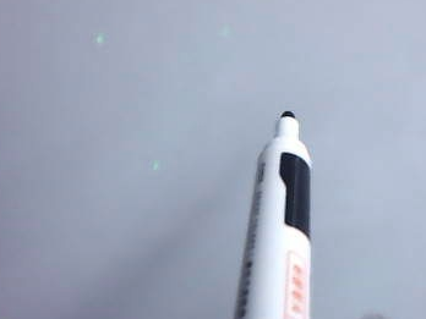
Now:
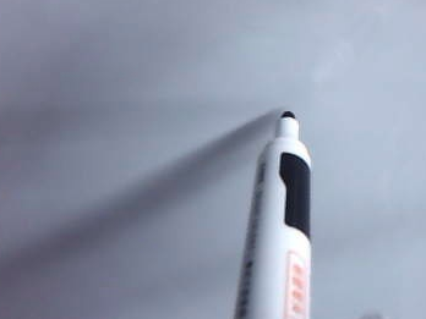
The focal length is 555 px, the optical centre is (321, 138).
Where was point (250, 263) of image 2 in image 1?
on the gripper
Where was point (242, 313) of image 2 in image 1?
on the gripper
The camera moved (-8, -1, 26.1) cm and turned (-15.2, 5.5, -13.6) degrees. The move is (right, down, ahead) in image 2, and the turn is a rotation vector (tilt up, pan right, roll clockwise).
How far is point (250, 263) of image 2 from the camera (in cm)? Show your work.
In image 1: it moves with the camera, so can't triangulate
Depth: about 11.7 cm
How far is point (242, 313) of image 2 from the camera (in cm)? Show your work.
In image 1: it moves with the camera, so can't triangulate
Depth: about 10.6 cm
